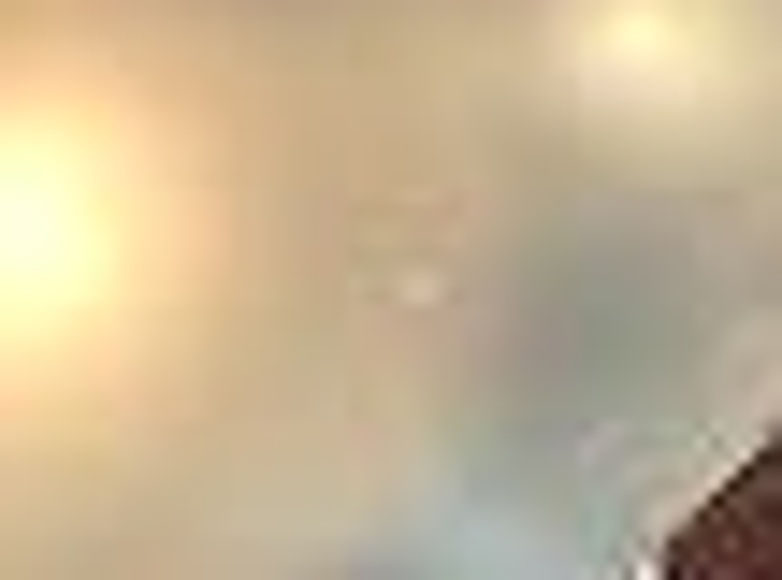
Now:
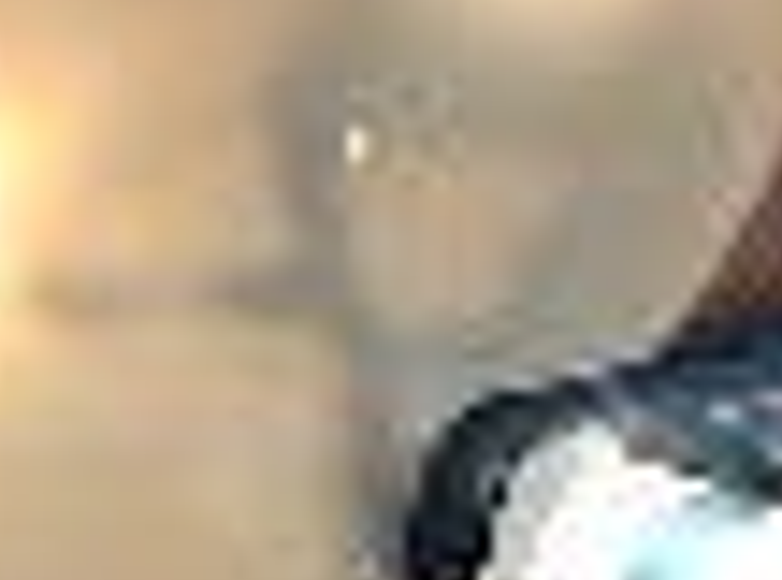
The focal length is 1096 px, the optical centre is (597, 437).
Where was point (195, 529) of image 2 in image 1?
out of view
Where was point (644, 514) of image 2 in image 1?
out of view
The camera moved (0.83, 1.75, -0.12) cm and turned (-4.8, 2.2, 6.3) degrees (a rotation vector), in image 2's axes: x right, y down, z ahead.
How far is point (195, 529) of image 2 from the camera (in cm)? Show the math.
Same point in image 1: out of view, so can't triangulate
Estimated depth ≈ 36.9 cm
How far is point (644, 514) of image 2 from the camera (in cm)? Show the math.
Same point in image 1: out of view, so can't triangulate
Estimated depth ≈ 48.5 cm
